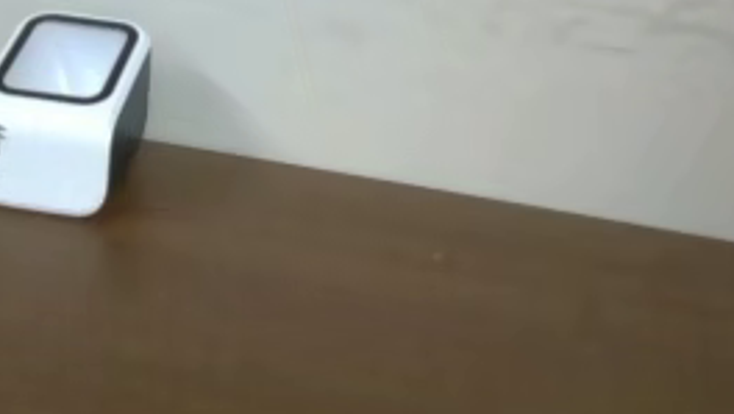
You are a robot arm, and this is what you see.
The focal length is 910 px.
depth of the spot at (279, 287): 492 mm
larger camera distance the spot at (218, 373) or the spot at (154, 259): the spot at (154, 259)
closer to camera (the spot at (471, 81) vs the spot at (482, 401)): the spot at (482, 401)
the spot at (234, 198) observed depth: 586 mm
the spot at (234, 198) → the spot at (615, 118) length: 255 mm
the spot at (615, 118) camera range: 614 mm
